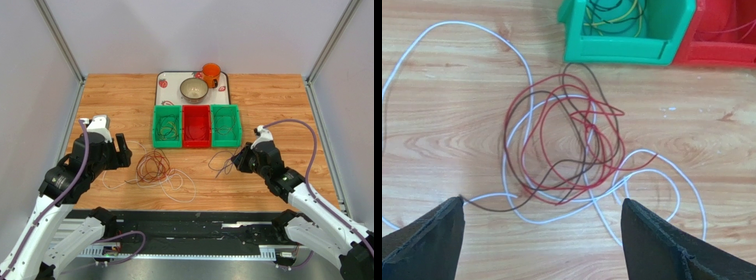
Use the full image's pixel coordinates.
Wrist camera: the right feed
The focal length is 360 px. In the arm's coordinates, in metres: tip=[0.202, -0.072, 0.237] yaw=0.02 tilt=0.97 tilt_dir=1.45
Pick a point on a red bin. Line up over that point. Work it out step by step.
Red bin: at (724, 51)
Spot straight below the gripper: (501, 198)
Gap right in the picture ≈ 0.239 m
Gap up in the picture ≈ 0.163 m
Picture right, in the arm's axes = (cos(yaw), sin(yaw)) = (cos(0.02), sin(0.02)) = (1.000, 0.020)
Picture up, in the arm's axes = (-sin(yaw), cos(yaw)) = (-0.020, 1.000)
Move = gap right × picture right + gap up × picture up = 0.239 × (1.000, 0.020) + 0.163 × (-0.020, 1.000) = (0.236, 0.168) m
Target = tip + move = (0.202, -0.072) + (0.236, 0.168) = (0.438, 0.096) m
Length of the move = √(0.236² + 0.168²) = 0.290 m
Lined up already (within 0.02 m)? 0.290 ≥ 0.02, so no
